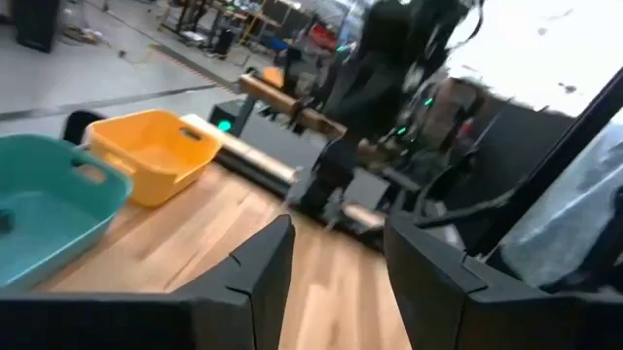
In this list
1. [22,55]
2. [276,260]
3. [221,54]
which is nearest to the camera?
[276,260]

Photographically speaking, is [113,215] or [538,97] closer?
[113,215]

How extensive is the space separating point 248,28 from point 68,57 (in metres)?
3.020

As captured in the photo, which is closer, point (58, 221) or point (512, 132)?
point (58, 221)

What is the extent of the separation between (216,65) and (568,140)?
5117mm

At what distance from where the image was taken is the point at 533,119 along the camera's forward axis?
314.5 centimetres

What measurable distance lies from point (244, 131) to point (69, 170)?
1287 millimetres

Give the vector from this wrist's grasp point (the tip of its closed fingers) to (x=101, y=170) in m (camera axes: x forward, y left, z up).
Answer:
(0.279, 0.273, 0.028)

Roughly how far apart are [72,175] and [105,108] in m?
2.404

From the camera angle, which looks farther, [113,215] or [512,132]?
[512,132]

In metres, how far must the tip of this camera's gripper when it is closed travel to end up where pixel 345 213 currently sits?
0.633

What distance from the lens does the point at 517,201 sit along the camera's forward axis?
0.627 meters

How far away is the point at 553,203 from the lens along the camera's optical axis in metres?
2.336

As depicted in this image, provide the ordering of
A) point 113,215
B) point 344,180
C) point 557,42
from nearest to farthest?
point 113,215
point 344,180
point 557,42

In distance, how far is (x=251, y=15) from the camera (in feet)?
16.880

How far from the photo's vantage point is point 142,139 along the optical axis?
574mm

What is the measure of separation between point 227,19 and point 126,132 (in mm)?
5434

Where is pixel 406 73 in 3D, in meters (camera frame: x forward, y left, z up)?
(0.312, -0.092, 0.104)

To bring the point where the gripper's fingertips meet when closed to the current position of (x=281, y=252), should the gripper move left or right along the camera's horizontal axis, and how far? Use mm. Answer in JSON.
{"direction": "left", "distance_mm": 18}

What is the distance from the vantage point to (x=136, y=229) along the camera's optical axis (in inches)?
17.00

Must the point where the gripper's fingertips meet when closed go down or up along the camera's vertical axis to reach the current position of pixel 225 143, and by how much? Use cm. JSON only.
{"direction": "up", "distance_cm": 10.3}

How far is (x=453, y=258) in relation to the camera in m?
0.074

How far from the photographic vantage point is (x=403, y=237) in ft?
0.284

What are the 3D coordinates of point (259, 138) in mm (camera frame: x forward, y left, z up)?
(1642, 281, 203)

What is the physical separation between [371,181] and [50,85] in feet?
7.920

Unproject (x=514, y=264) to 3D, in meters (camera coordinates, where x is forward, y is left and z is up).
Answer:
(2.376, -1.530, -0.667)

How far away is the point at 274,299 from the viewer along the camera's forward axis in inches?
2.92
